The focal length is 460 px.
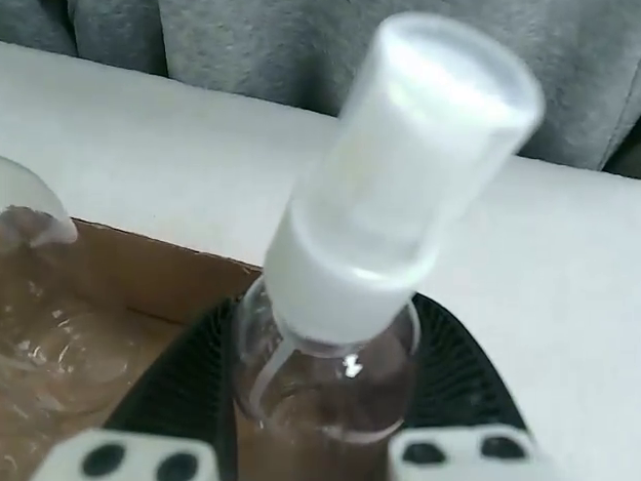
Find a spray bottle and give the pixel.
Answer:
(349,301)

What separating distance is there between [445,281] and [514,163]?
9.1cm

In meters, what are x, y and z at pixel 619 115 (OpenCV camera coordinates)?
(0.149, -0.062, 0.227)

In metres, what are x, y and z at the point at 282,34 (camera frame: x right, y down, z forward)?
(-0.021, -0.114, 0.257)

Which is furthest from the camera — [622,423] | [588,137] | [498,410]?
[588,137]

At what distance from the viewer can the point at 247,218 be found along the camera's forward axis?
0.216 metres

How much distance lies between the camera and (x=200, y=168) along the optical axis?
23.2cm

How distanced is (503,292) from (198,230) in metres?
0.138

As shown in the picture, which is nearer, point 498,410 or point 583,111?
point 498,410

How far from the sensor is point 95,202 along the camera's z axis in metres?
0.215

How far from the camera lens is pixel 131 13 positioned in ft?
0.952

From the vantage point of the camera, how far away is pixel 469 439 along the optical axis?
7.7 cm

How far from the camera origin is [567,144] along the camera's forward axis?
0.246 metres

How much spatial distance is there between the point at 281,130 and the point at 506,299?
0.143 meters

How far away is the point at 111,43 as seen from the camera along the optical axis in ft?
0.991

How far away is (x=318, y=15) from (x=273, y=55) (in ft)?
0.127

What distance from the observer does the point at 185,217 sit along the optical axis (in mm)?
214
